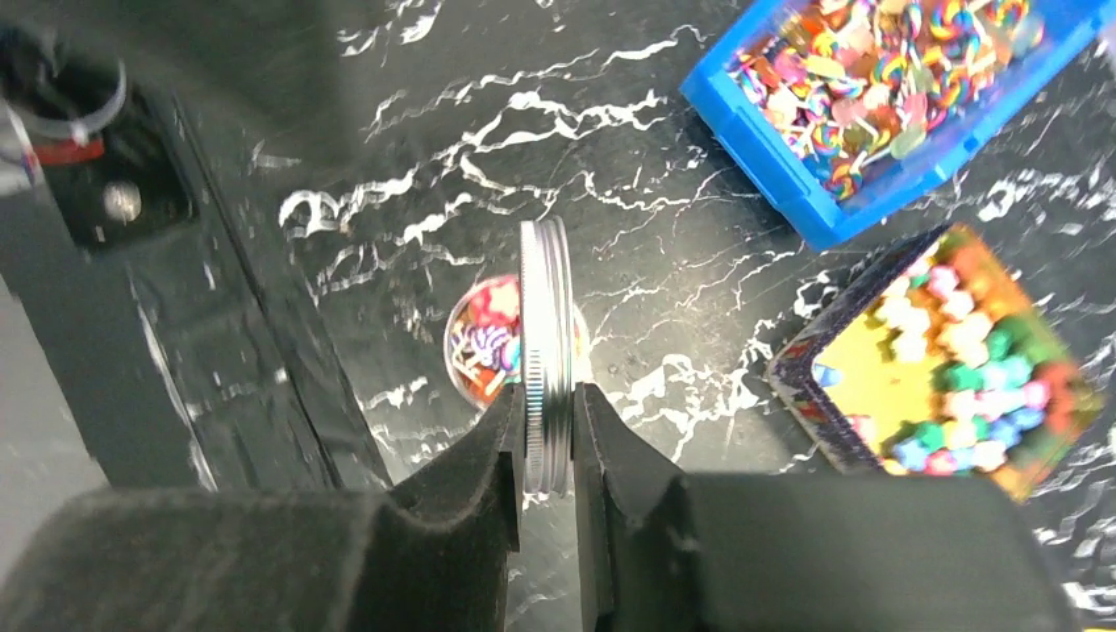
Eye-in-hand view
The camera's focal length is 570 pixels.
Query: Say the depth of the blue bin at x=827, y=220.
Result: About 37.4cm from the camera.
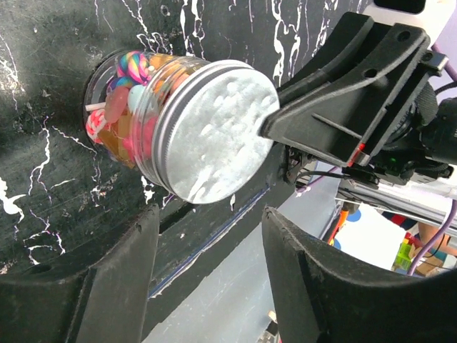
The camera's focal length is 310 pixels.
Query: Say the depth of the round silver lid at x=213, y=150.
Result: About 16.8cm from the camera.
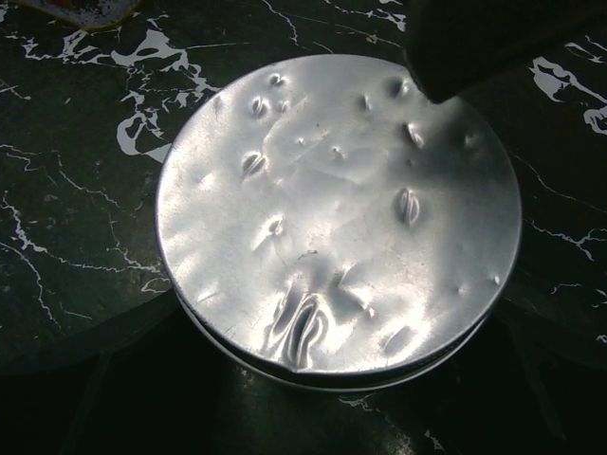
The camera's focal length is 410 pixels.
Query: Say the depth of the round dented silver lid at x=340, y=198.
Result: About 9.1cm from the camera.
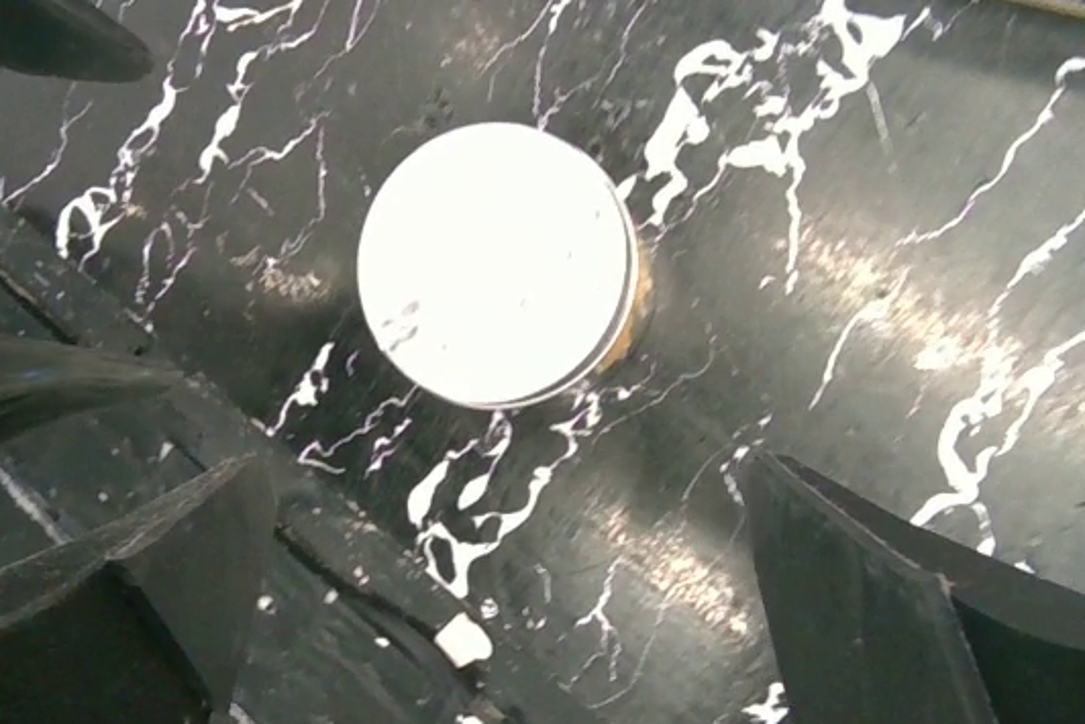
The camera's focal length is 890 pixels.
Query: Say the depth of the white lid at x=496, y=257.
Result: About 25.7cm from the camera.
